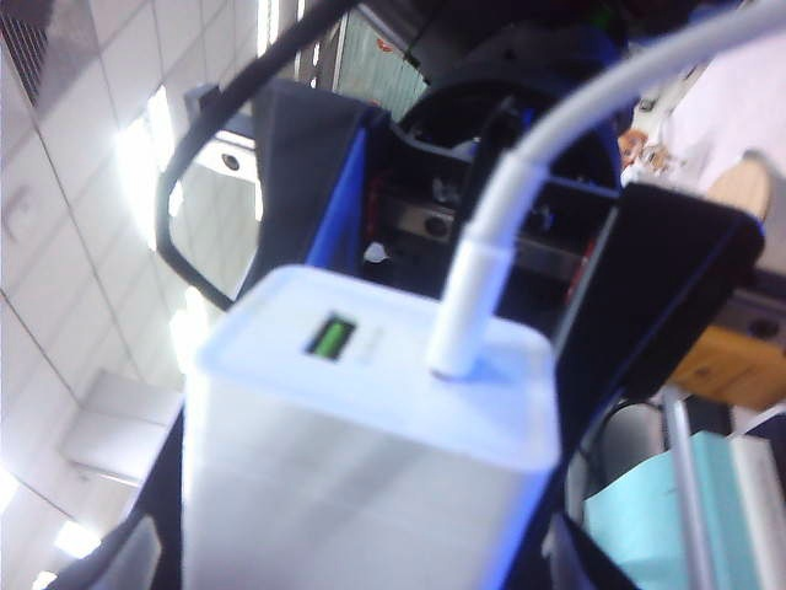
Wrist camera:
Which way and how far, horizontally and vertically, to line the fingers up with the white charger seen at 370,493? Give it in cm.

right: 0.6cm, up: 2.8cm

